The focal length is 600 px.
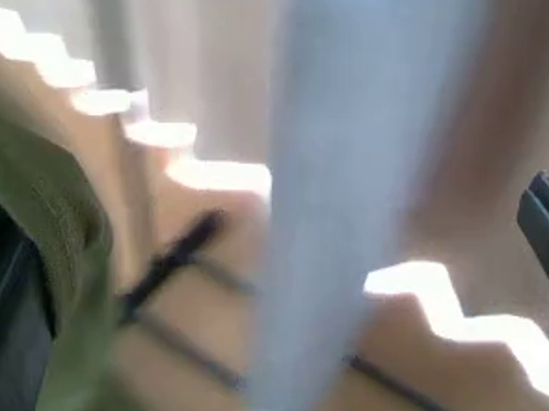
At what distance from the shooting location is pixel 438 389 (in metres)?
1.005

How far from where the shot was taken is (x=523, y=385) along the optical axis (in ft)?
3.303

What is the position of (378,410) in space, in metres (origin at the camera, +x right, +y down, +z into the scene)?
(0.171, 0.335, 0.987)

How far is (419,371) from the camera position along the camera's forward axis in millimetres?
1022

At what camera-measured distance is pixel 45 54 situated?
1.156 metres

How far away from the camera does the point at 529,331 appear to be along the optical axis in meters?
1.029

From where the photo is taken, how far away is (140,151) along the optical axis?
3.936 ft

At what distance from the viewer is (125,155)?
1194 mm

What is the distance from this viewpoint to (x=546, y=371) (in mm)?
1017

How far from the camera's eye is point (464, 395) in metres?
0.999
